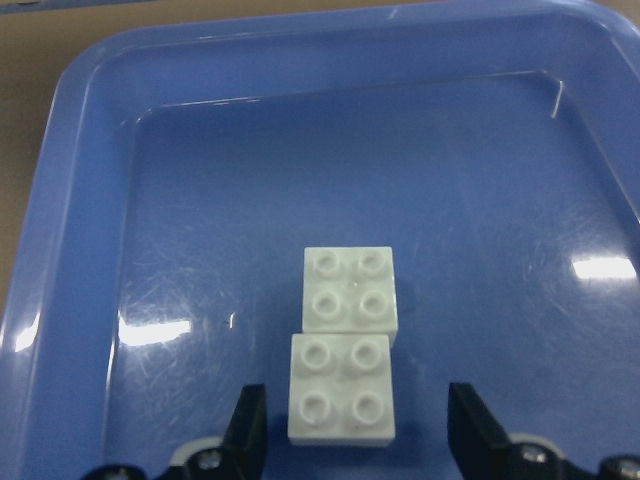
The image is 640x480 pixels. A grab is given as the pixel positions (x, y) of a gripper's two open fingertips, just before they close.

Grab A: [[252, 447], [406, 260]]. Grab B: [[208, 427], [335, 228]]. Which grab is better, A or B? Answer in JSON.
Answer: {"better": "A", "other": "slips"}

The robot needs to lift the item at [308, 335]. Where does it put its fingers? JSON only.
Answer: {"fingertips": [[267, 342], [424, 356]]}

